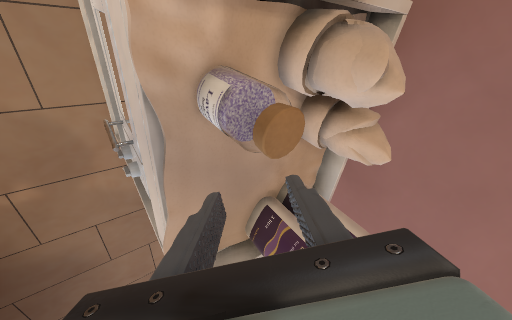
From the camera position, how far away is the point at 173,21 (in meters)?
0.203

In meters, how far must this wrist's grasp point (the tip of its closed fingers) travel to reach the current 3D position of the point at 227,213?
0.245

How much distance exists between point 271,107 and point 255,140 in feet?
0.104

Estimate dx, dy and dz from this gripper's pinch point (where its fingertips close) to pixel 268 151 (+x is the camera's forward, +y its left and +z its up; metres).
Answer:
(0.007, -0.012, 0.039)

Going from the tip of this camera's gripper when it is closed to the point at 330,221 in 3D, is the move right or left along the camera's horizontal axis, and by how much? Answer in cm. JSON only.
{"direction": "right", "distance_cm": 3.5}

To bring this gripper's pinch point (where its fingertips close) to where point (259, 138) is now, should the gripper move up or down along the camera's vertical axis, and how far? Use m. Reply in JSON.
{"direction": "up", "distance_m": 0.050}

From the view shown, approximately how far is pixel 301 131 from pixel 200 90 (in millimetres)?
120

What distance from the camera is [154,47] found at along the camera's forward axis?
0.204m

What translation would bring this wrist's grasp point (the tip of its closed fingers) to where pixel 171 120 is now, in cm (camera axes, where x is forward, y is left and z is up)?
(6.7, 9.8, 7.7)

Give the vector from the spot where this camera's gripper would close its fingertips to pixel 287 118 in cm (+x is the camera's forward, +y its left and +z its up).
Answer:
(0.0, -2.7, 6.7)

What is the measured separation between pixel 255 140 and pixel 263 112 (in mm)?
25

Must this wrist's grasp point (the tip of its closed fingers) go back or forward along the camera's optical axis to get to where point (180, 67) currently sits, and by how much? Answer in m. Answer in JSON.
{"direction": "forward", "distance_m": 0.045}

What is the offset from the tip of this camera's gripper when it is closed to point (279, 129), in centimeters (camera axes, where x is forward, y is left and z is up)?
(0.1, -2.1, 5.7)

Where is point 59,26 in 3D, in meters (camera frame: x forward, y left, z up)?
(0.661, 0.604, 0.410)

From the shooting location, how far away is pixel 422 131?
1.815 ft

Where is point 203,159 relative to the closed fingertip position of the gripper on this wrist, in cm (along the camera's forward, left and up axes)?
(12.7, 7.5, 3.2)

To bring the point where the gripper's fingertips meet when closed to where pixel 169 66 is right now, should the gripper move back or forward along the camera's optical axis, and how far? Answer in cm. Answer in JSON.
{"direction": "forward", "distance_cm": 3.7}

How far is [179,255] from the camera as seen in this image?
0.333 ft

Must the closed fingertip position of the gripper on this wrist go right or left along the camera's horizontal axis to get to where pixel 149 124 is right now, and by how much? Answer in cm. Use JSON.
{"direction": "left", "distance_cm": 12.0}

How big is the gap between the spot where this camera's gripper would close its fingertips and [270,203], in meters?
0.267
